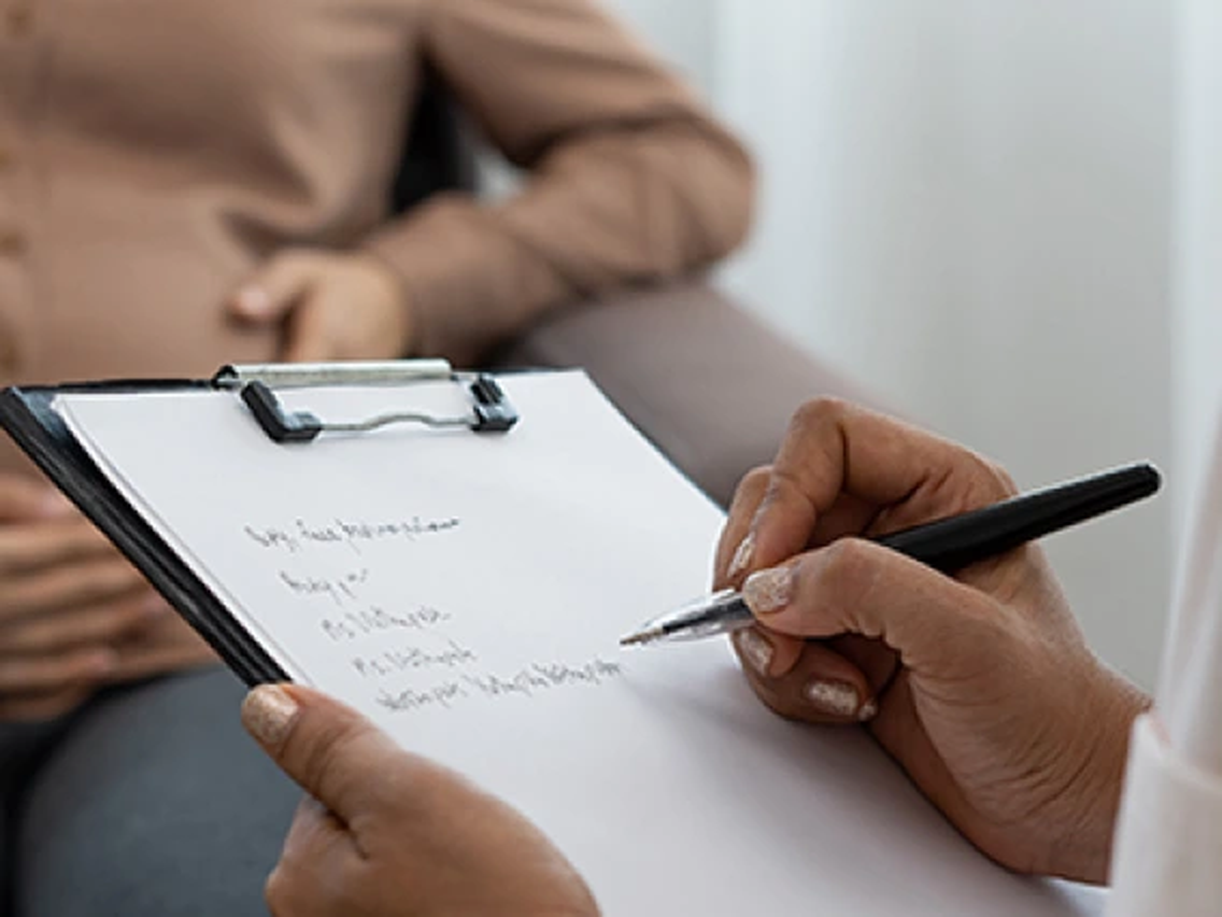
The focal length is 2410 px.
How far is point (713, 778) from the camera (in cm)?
81.6
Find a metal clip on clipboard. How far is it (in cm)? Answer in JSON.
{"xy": [362, 375], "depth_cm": 92.1}
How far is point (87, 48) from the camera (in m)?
1.367
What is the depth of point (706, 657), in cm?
87.9
